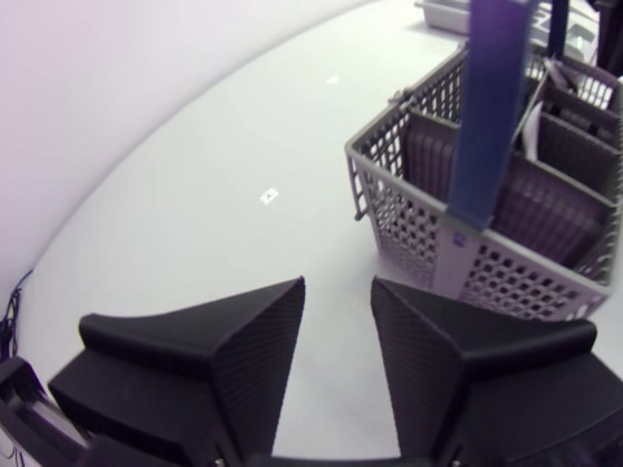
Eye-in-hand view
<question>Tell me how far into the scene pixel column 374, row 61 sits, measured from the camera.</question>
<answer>41.7 centimetres</answer>
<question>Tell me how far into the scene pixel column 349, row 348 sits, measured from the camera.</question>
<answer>20.6 centimetres</answer>
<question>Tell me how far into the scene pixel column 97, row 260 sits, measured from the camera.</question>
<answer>35.5 centimetres</answer>
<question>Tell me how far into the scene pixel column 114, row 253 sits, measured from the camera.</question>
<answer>34.8 centimetres</answer>
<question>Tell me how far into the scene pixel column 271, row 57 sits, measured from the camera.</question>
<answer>53.6 centimetres</answer>
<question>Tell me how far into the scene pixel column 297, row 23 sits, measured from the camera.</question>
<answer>58.4 centimetres</answer>
